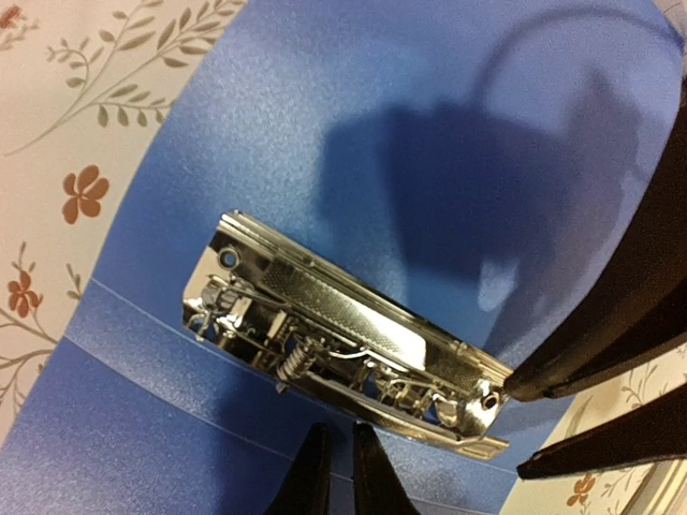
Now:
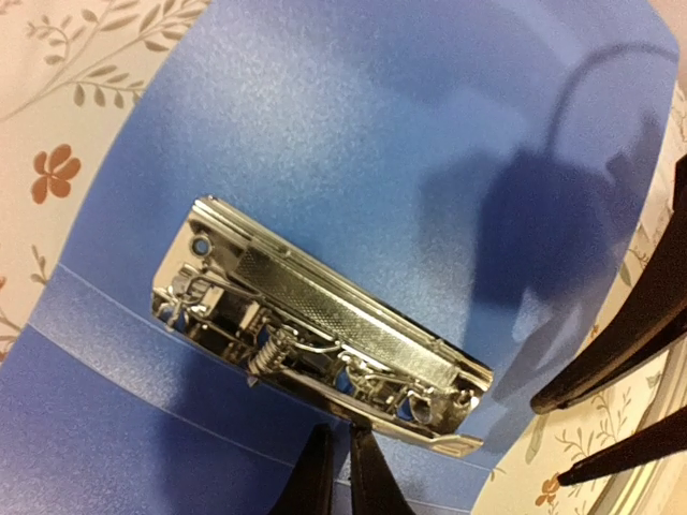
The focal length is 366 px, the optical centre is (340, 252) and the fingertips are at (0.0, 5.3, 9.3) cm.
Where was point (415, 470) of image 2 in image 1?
[442, 474]
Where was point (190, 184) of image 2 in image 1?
[216, 200]
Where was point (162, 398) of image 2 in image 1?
[193, 405]
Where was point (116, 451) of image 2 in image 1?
[150, 455]
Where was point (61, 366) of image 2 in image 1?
[96, 375]
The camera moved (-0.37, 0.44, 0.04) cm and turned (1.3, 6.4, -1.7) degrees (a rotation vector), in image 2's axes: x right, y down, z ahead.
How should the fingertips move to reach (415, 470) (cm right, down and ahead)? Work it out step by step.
Same point in image 1: (442, 474)
Lens distortion: too large to triangulate
Depth ≈ 10.2 cm
Right of the camera ≈ 2.4 cm
Down from the camera ≈ 7.0 cm
From the fingertips = (right, down, depth) − fingertips = (2.4, 7.0, 10.2) − (0.0, 5.3, 9.3) = (2.4, 1.7, 0.9) cm
Between the fingers? no
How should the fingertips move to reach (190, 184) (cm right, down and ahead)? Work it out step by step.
Same point in image 1: (216, 200)
Lens distortion: too large to triangulate
Depth ≈ 8.6 cm
Right of the camera ≈ -3.8 cm
Down from the camera ≈ -1.7 cm
From the fingertips = (right, down, depth) − fingertips = (-3.8, -1.7, 8.6) − (0.0, 5.3, 9.3) = (-3.8, -7.0, -0.7) cm
Between the fingers? no
